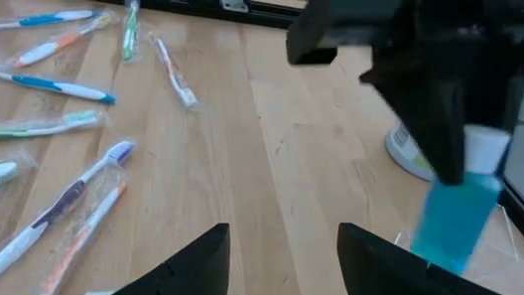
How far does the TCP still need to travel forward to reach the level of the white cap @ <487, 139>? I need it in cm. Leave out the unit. 6.7
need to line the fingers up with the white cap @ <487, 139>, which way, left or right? right
